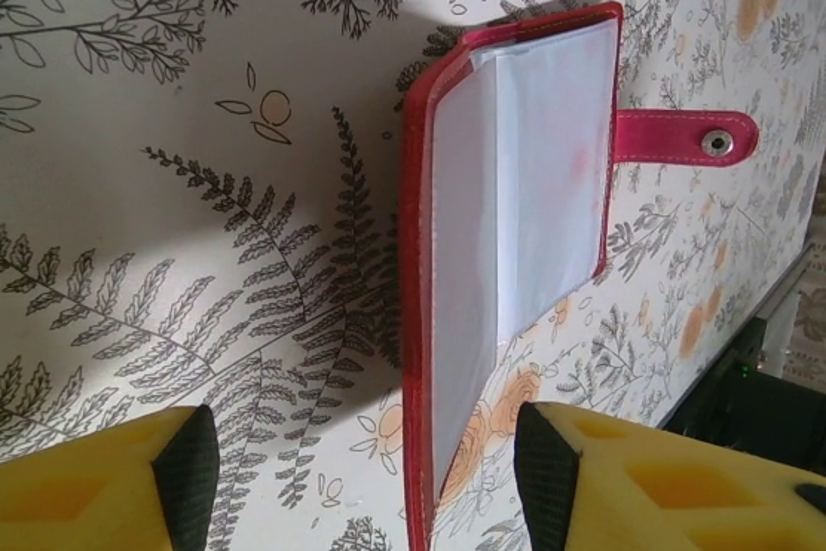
Input: Determine how far the end effector tips are from the wallet at (517, 134).
[A] 36.3 centimeters [B] 19.1 centimeters [C] 10.0 centimeters
Output: C
